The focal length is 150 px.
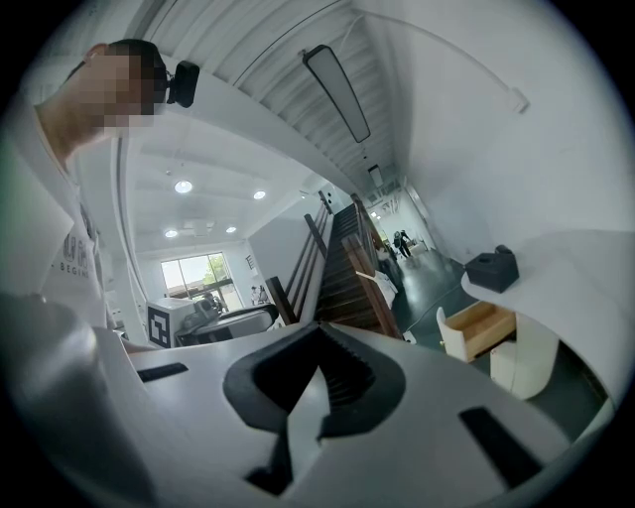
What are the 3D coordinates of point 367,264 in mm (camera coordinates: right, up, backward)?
(467, -152, -1445)

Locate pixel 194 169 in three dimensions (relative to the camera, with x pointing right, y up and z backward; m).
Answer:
(-3.700, 2.357, -3.331)

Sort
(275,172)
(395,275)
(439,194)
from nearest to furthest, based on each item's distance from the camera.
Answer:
1. (439,194)
2. (395,275)
3. (275,172)

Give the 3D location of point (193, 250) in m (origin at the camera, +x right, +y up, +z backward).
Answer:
(-6.445, -0.074, -6.301)

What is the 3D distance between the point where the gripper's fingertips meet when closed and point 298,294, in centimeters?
252.7

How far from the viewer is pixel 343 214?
210.14 inches

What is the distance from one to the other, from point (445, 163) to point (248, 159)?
16.483 feet

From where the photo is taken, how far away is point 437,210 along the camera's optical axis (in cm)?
218.7

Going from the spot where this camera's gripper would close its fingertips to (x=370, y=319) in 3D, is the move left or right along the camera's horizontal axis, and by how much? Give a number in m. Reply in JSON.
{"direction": "right", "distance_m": 0.689}

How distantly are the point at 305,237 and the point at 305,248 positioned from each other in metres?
0.407

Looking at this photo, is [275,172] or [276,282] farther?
[275,172]

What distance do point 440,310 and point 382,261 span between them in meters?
2.265

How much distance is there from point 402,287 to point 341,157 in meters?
2.639

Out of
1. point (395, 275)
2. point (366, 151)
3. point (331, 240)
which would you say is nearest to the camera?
point (366, 151)

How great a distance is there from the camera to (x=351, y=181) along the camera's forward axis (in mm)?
3258

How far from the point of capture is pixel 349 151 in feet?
7.153

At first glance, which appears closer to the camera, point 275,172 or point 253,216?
point 275,172

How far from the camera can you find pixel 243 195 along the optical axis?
18.345 ft

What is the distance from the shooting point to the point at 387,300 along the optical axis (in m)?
1.373

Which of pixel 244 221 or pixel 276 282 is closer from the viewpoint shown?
pixel 276 282

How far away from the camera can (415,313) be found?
5.749 ft

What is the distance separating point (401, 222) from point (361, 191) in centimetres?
279.9

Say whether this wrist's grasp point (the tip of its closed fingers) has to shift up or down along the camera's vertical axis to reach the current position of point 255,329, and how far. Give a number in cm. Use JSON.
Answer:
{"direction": "down", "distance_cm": 7.2}

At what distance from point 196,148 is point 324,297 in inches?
190.61

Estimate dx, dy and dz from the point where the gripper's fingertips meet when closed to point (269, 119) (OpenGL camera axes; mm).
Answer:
(-463, 1244, -976)

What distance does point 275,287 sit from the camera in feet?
6.938

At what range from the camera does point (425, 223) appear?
3646 mm
